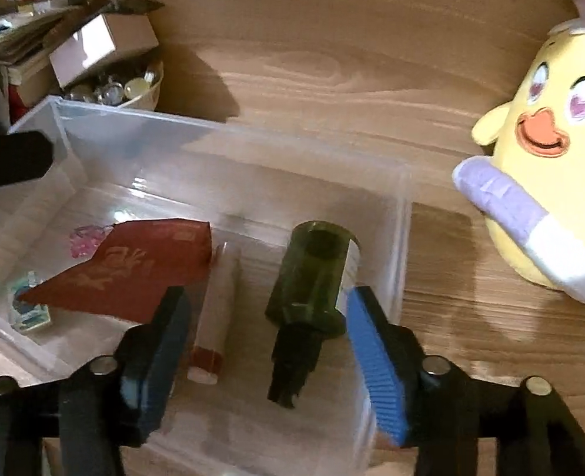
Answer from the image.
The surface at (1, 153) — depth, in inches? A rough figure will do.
Its depth is about 4 in.
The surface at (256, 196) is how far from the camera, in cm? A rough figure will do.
23 cm from the camera.
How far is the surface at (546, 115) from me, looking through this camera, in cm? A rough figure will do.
About 17 cm from the camera.
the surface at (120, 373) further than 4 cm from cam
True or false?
true
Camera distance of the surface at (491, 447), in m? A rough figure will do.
About 0.16 m from the camera.
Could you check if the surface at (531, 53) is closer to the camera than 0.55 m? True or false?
true
